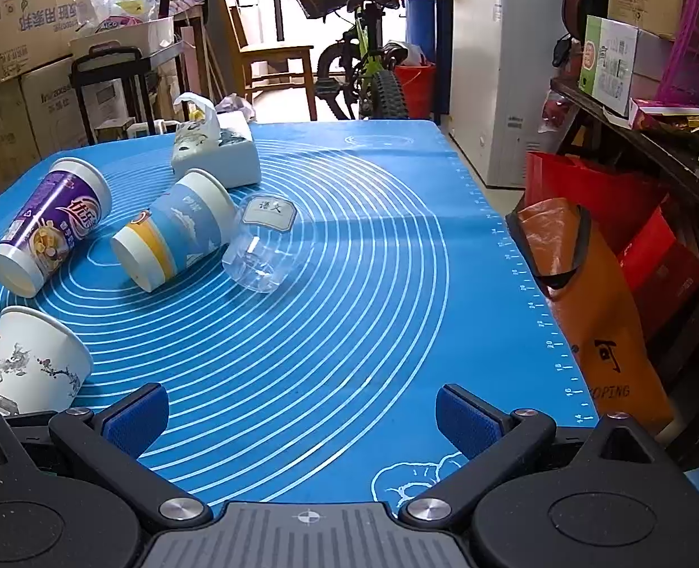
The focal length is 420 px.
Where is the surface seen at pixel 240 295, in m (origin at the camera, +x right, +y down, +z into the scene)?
(-0.073, 0.008, 0.277)

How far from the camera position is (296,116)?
186.3 centimetres

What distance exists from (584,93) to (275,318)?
986 millimetres

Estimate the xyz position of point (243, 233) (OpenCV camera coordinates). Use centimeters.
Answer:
(-6.7, -3.2, 26.1)

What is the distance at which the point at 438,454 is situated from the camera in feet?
0.607

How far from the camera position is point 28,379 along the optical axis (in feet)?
0.505

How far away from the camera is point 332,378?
223 mm

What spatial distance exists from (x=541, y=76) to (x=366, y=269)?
1186 mm

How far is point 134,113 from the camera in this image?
1.018m

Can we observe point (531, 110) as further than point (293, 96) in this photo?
No

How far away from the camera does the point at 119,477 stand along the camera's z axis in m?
0.060

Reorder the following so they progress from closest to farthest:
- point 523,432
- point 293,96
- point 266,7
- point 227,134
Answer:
1. point 523,432
2. point 227,134
3. point 293,96
4. point 266,7

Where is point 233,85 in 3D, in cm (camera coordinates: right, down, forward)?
(-53.3, -95.0, 178.1)

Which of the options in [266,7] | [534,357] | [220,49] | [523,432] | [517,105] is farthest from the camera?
[266,7]

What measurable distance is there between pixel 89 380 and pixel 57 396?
0.155ft

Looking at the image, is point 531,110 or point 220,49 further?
point 220,49

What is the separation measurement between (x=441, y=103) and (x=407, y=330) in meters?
1.852

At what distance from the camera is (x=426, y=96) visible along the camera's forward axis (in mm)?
1836

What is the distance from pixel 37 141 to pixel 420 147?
0.789 meters

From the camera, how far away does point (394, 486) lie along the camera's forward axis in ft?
0.566

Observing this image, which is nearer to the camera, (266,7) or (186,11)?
(186,11)

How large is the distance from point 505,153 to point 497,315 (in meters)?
1.220

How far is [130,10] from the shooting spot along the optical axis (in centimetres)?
64.7
